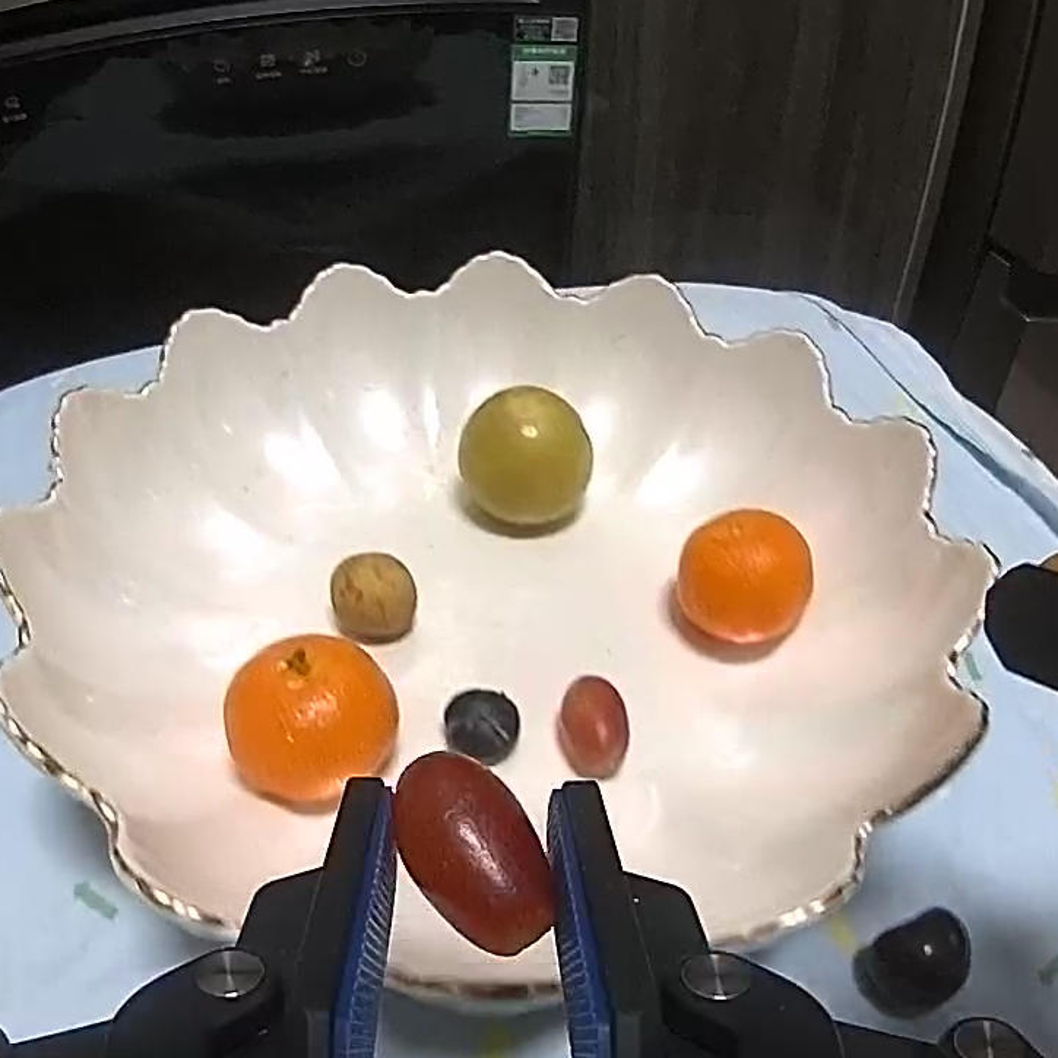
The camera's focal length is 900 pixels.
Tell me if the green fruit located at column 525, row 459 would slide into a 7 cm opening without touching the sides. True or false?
True.
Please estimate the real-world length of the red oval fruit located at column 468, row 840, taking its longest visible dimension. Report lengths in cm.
2.9 cm.
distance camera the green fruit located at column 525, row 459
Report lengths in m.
0.295 m.
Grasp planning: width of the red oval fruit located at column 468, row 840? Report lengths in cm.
1.7 cm.
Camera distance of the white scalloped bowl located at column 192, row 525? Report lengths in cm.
29.1 cm.
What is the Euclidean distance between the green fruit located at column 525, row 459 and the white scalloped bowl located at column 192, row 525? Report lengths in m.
0.114 m.
